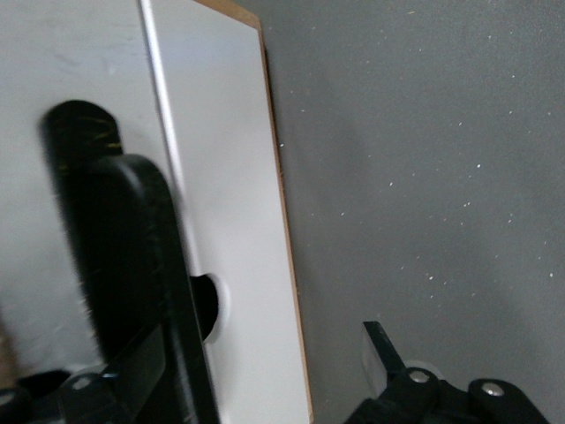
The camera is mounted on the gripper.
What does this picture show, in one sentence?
It shows a close view of a pale panel with a brownish edge beside a speckled grey surface, with black gripper parts reaching in from the bottom.
Give me the depth of the point located at (x=97, y=220). Give it in inches. Reply in plain English.
The camera's distance to the point located at (x=97, y=220) comes out to 4.8 inches.
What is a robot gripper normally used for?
It is used for grasping and moving objects.
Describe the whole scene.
A white or light grey panel with a thin brownish edge and a dark, rounded opening fills much of the left side, next to a grey surface dotted with small white specks. Black gripper parts with visible screws enter from the bottom, and a long black rounded shape lies over the panel on the left.
